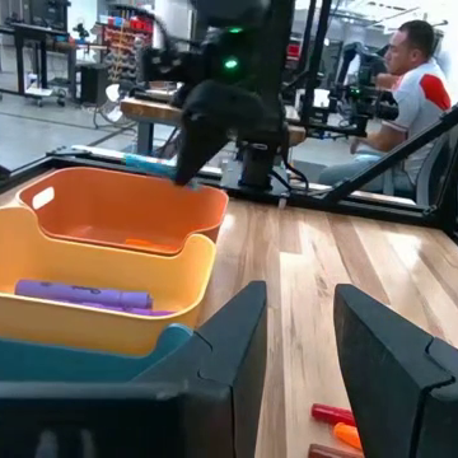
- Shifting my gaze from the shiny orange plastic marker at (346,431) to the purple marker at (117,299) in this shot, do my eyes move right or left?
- left
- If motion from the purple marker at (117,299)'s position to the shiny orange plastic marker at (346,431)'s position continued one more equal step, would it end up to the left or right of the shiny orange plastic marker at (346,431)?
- right
